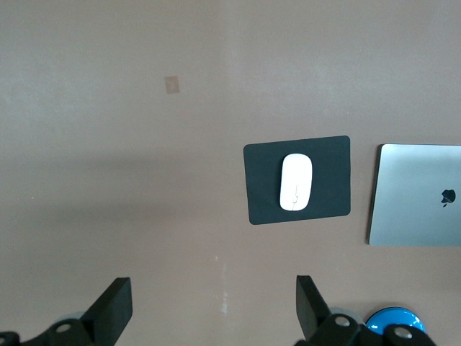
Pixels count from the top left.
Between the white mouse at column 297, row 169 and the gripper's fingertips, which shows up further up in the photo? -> the white mouse at column 297, row 169
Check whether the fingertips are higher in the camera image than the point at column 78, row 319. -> yes
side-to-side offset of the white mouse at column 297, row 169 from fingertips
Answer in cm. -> 13.1 right
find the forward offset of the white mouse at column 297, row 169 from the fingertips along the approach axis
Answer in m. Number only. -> 0.368
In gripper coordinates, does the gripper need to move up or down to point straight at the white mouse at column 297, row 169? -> up
